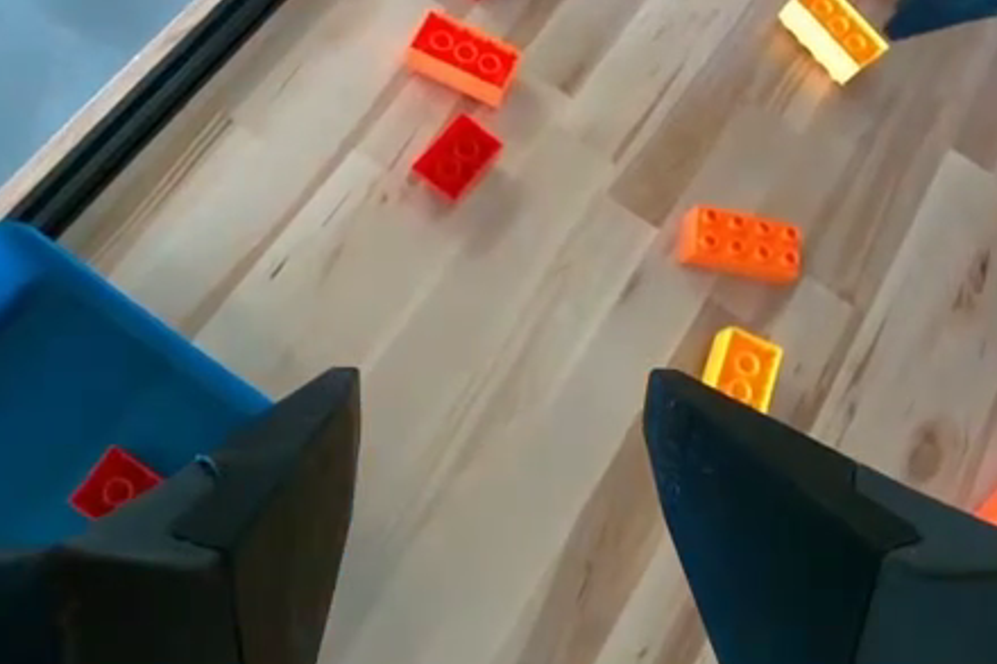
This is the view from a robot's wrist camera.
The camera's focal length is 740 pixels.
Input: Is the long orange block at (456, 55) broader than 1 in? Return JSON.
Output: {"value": true}
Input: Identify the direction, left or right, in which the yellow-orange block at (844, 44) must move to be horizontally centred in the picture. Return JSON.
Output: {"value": "left"}
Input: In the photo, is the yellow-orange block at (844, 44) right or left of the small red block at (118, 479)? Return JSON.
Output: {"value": "right"}
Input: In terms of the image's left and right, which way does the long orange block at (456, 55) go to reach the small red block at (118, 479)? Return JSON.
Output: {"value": "left"}
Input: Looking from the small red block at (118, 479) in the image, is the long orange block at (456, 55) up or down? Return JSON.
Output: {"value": "up"}
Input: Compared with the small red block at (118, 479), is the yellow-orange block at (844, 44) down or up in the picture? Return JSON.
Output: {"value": "up"}
